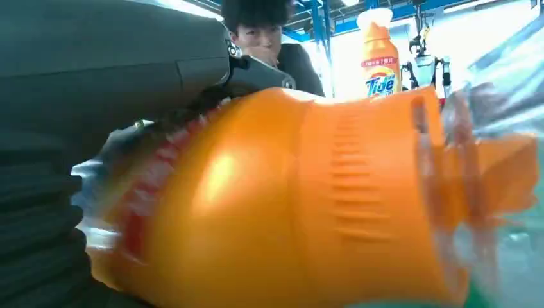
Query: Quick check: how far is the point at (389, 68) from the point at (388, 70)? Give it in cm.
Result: 0.3
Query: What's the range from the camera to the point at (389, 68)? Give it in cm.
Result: 48.6
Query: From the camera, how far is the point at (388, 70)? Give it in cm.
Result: 48.7
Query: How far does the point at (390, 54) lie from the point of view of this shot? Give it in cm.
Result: 48.7
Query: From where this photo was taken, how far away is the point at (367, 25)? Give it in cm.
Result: 50.1
